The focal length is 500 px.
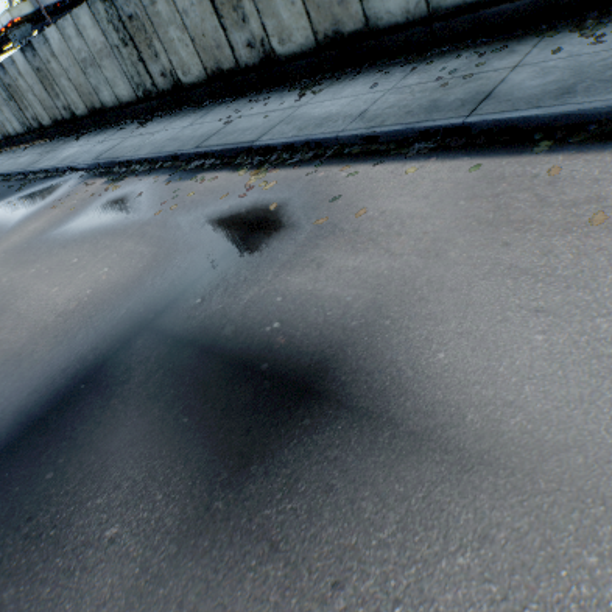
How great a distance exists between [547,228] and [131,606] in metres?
3.82

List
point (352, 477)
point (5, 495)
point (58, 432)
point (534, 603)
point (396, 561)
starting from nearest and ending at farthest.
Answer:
point (534, 603), point (396, 561), point (352, 477), point (5, 495), point (58, 432)

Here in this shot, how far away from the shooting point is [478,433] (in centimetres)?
287

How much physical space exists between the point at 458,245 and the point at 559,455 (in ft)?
6.70

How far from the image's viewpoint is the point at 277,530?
9.25ft

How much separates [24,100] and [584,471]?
23.6 metres

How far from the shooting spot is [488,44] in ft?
24.3

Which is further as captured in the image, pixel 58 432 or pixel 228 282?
pixel 228 282

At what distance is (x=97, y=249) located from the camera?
24.6 feet

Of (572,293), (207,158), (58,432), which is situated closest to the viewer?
(572,293)

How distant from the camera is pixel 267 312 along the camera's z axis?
177 inches

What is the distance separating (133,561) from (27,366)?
327cm

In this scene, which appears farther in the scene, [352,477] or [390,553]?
[352,477]

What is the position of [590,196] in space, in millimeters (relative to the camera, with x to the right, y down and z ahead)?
(2227, -877, 4136)

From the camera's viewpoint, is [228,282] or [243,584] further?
[228,282]

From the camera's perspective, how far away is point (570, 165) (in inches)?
180

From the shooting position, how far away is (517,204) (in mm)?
4406

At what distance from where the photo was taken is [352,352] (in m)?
3.70

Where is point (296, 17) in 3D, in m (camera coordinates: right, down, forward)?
(-0.21, -5.66, 9.46)

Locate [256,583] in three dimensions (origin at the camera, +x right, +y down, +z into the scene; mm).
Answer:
(-271, 1413, 2635)

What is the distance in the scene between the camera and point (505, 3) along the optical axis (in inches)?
288

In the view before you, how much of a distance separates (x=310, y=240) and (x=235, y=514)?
2.99m

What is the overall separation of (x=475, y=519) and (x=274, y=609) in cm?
106
